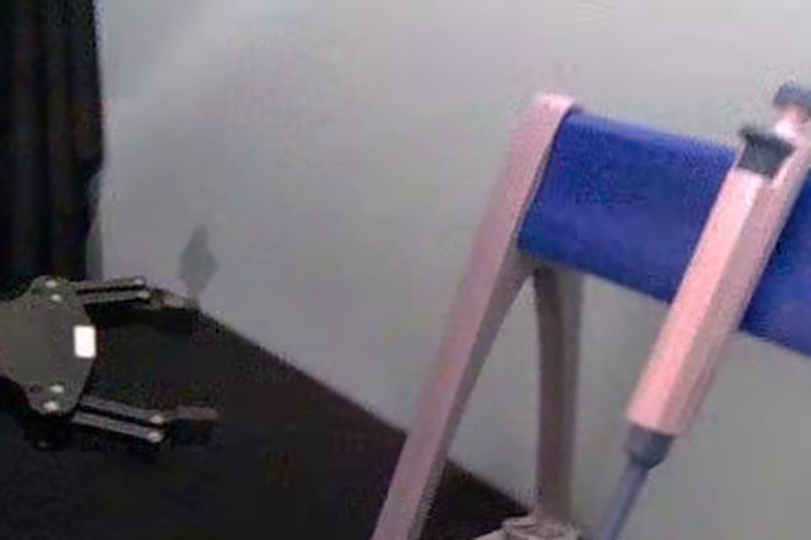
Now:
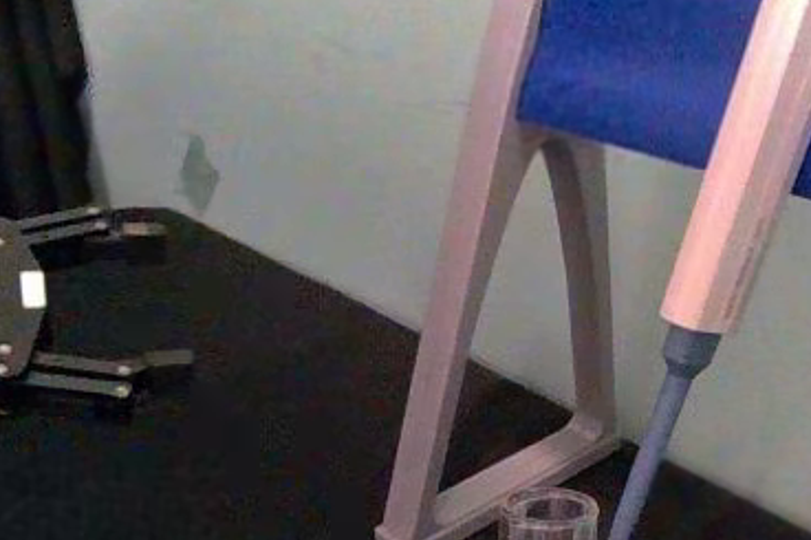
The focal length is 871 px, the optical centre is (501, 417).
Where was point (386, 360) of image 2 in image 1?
[366, 449]
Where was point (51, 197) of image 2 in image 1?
[47, 265]
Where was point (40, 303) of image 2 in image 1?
[90, 353]
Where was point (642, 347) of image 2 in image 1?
[599, 451]
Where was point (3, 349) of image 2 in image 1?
[56, 389]
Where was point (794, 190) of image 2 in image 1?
[740, 326]
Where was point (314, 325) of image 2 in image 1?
[295, 409]
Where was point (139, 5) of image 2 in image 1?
[167, 108]
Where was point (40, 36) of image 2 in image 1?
[66, 122]
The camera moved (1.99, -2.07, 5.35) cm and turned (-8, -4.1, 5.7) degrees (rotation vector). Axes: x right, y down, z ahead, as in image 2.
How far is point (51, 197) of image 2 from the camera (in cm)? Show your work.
Same point in image 1: (47, 265)
Lens distortion: small
With the camera's turn undone = (47, 265) rotated by (8, 4.1, -5.7) degrees = (93, 187)
Shift in x = 93 - 51 = 42 px
Pixels from centre = 93 - 501 = -408 px
Depth = (focal length * move right - pixels from centre * move ahead) / shift = (871 * 1.99 - (-408) * 5.35) / 42 = (1733.29 - (-2182.8)) / 42 = 3916.09 / 42 = 93.2 cm
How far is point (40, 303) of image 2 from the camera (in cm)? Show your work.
Same point in image 1: (90, 353)
Lens distortion: small
With the camera's turn undone = (90, 353) rotated by (8, 4.1, -5.7) degrees = (148, 271)
Shift in x = 148 - 40 = 108 px
Pixels from centre = 148 - 501 = -353 px
Depth = (focal length * move right - pixels from centre * move ahead) / shift = (871 * 1.99 - (-353) * 5.35) / 108 = (1733.29 - (-1888.55)) / 108 = 3621.84 / 108 = 33.5 cm
